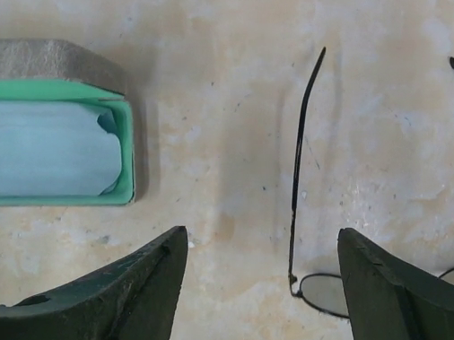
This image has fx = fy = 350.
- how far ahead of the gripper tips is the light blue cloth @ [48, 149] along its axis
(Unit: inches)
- 3.2 inches
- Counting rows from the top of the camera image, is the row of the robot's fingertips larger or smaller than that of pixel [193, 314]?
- Smaller
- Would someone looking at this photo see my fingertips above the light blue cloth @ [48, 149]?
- No
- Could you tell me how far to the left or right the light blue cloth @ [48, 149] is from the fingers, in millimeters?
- Left by 139 millimeters
